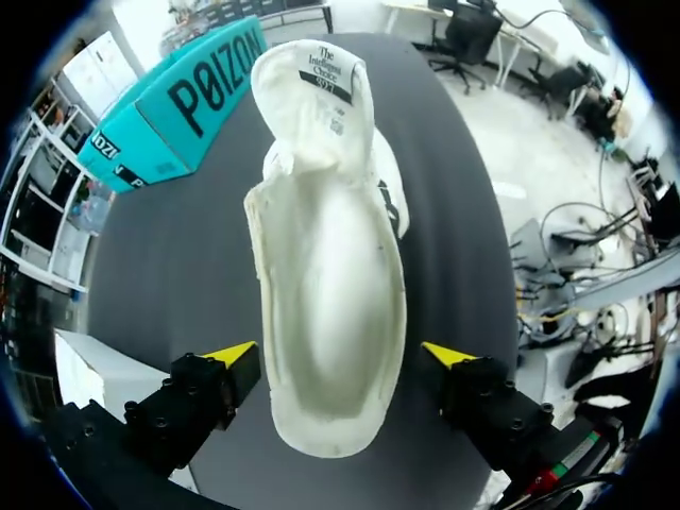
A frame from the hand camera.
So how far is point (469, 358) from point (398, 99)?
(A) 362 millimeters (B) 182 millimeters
(A)
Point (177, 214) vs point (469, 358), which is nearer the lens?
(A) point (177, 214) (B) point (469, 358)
(B)
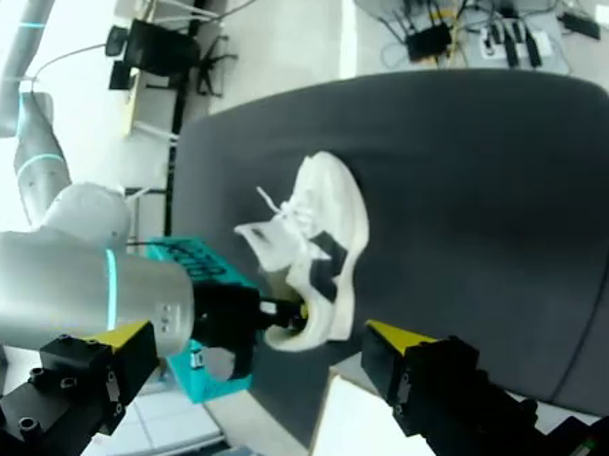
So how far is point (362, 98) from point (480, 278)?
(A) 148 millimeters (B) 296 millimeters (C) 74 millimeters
(B)
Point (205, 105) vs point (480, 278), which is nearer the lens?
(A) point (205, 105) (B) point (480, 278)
(B)
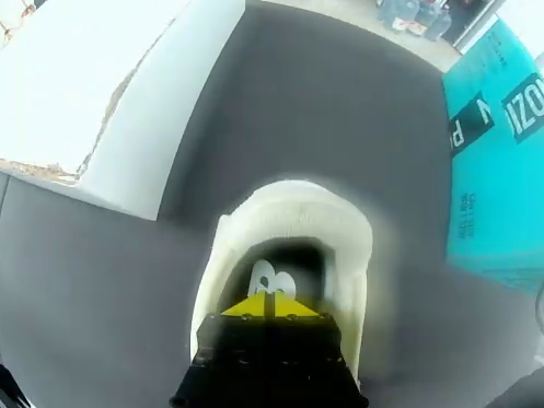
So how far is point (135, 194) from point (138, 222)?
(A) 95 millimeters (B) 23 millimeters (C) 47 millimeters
(C)
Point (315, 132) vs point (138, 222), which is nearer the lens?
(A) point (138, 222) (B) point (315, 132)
(A)
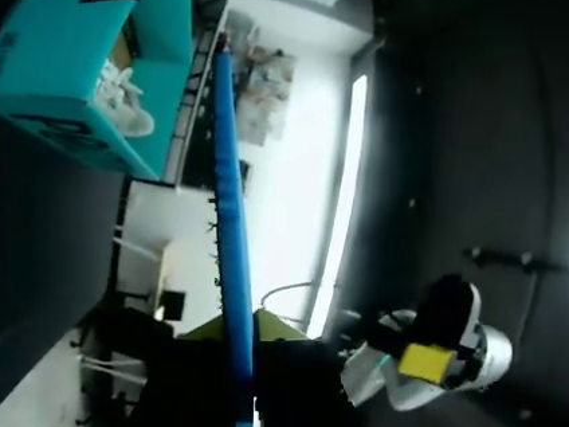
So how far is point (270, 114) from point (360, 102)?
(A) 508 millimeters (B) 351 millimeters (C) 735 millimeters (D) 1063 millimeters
(D)
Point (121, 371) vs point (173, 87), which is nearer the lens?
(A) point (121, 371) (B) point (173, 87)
(B)
